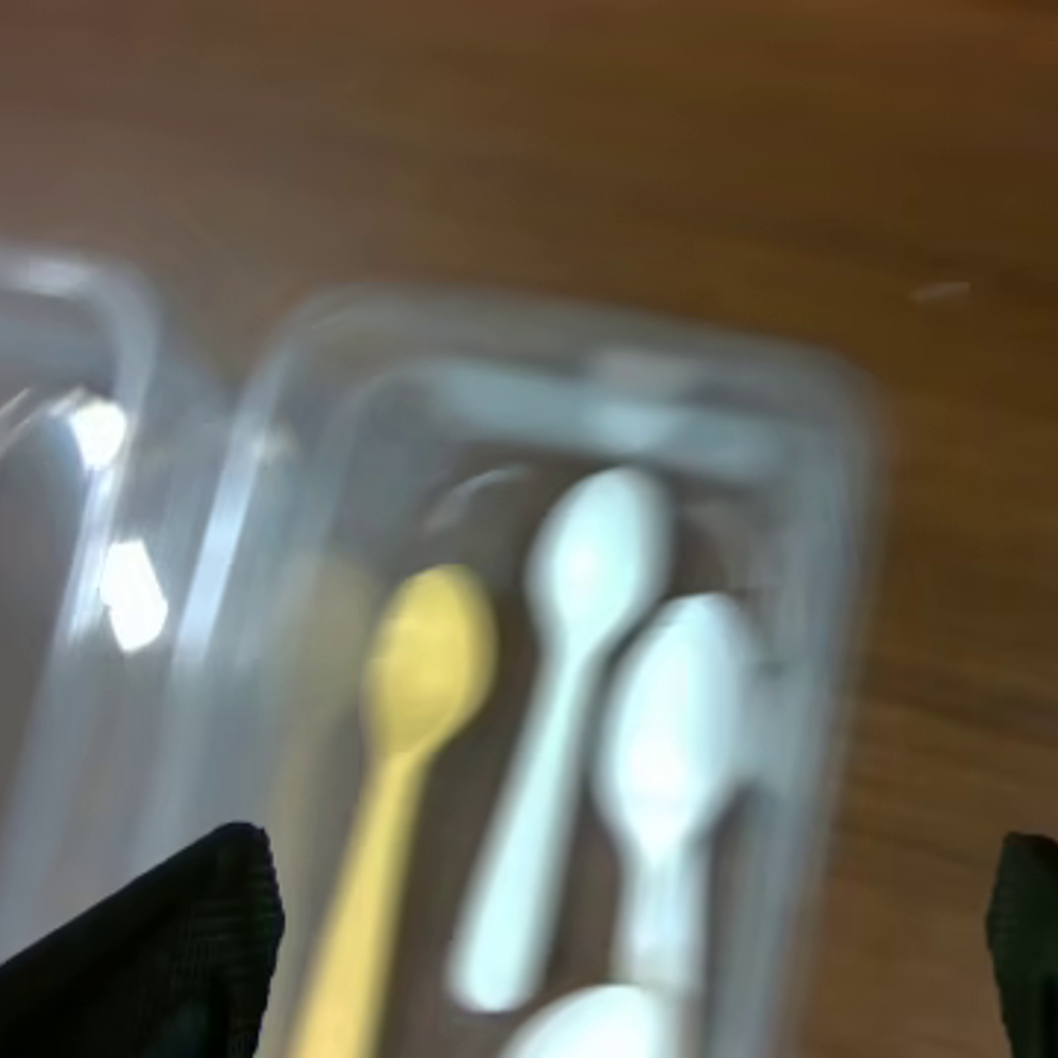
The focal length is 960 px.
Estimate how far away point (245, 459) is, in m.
0.309
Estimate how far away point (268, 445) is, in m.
0.309
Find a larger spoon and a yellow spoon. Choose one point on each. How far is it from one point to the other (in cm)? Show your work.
Larger spoon: pixel (598, 559), depth ~ 28.6 cm
Yellow spoon: pixel (436, 645), depth ~ 28.7 cm
Gap in the image plane ~ 5.5 cm
Depth gap = 28.7 - 28.6 = 0.1 cm
Straight-line distance = sqrt(gap in the image plane**2 + depth gap**2) = sqrt(5.5**2 + 0.1**2) = 5.5 cm
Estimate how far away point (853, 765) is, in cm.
27.8
